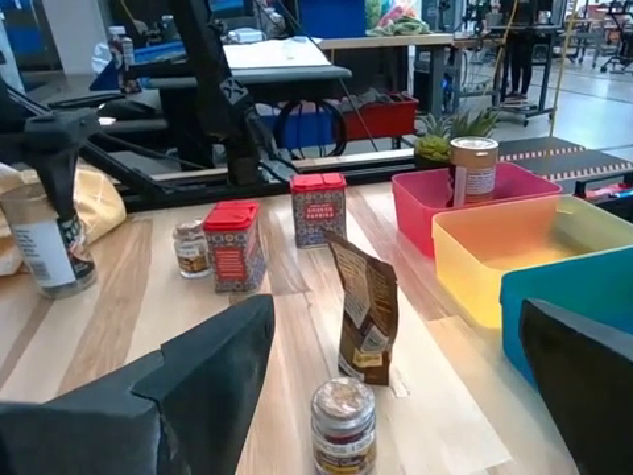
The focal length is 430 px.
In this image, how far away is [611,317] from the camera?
381 mm

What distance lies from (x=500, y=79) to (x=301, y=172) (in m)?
5.156

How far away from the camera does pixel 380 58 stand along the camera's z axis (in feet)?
11.013

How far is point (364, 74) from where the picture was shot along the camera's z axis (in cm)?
333.9

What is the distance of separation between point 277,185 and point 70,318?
1.241 feet

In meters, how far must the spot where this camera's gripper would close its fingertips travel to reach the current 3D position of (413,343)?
0.282

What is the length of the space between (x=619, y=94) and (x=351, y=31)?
4315 mm

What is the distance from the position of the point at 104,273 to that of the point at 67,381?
0.181 m

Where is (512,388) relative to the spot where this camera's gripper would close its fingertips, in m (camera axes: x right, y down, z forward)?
(0.130, 0.097, 0.208)

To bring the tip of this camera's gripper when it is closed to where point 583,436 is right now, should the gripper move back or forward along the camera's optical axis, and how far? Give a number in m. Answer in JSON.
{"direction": "back", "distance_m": 0.031}

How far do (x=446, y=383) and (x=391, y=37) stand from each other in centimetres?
313.8

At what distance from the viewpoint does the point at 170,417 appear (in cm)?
6.1

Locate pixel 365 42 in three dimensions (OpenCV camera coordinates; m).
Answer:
(0.350, -1.350, 2.953)

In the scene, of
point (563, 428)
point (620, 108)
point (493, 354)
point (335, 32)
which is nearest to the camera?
point (563, 428)

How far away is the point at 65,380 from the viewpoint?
14.54 inches

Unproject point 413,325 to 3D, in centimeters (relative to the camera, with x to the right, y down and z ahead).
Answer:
(9.2, 8.2, 39.4)

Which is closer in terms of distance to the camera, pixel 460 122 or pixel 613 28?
pixel 460 122

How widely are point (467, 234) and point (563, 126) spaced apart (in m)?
4.956

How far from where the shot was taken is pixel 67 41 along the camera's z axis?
5.197m

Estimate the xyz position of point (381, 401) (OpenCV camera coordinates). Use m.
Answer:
(0.050, 0.124, 0.317)

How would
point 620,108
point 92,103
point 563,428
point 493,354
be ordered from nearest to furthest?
point 563,428, point 493,354, point 92,103, point 620,108

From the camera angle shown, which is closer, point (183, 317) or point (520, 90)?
point (183, 317)

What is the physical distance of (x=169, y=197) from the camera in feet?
2.298

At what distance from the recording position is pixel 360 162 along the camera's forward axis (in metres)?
0.852

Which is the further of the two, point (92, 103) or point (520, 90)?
point (520, 90)

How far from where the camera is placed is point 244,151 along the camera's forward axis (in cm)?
70.3

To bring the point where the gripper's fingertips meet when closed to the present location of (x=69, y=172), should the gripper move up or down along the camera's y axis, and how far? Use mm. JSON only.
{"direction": "up", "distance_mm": 81}
